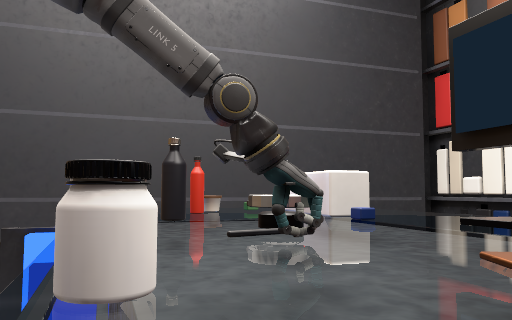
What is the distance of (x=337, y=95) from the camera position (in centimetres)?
285.5

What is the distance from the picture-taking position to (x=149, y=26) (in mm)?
529

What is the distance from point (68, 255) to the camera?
10.51 inches

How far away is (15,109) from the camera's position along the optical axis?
2.216 metres

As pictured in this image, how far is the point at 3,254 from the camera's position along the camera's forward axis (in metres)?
1.668

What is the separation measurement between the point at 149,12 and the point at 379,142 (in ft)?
8.525

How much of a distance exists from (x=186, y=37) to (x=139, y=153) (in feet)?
6.390

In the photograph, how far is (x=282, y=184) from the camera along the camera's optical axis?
0.592 metres

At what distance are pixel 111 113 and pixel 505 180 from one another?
235.1 cm

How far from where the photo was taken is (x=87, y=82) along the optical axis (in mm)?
2341

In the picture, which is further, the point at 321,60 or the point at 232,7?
the point at 321,60

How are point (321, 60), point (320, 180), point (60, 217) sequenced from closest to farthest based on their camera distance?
point (60, 217)
point (320, 180)
point (321, 60)

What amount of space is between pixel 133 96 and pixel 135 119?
13.0 cm

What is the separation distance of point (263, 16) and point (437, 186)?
1740 mm

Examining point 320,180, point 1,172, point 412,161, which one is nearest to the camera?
point 320,180

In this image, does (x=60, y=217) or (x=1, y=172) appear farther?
(x=1, y=172)

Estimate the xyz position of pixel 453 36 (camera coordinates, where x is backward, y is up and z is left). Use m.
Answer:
(-1.066, 0.304, -0.486)

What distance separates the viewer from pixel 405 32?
307.6 centimetres

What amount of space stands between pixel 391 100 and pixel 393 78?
158mm

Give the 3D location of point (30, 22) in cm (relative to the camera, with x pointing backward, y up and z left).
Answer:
(-226.7, 72.0, 118.1)

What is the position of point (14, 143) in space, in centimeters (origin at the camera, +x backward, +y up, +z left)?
(-220.4, 8.4, 123.0)

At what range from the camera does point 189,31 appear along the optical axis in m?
2.550

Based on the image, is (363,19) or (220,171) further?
(363,19)
